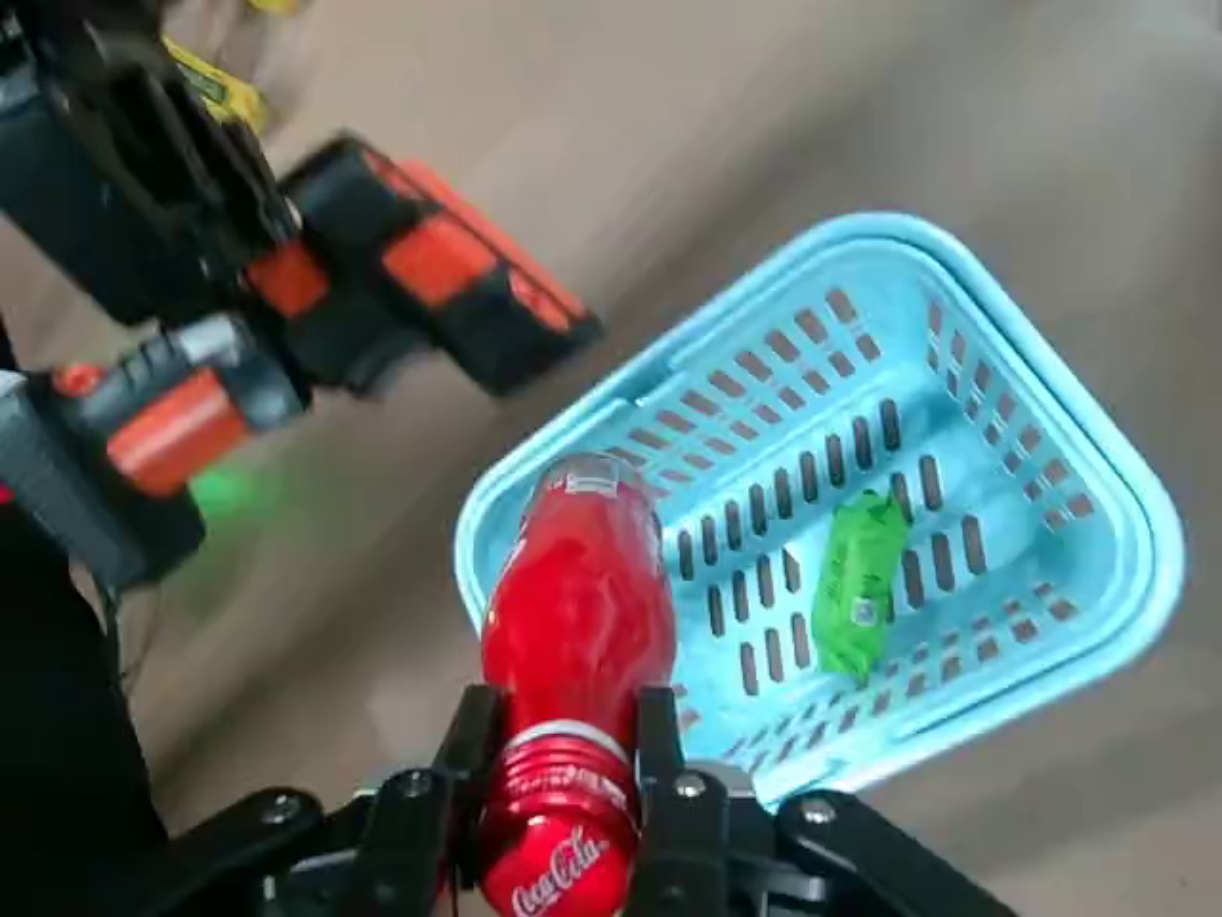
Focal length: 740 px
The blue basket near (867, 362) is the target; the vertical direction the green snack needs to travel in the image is up.
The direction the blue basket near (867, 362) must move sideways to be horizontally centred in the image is left.
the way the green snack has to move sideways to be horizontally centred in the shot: left.
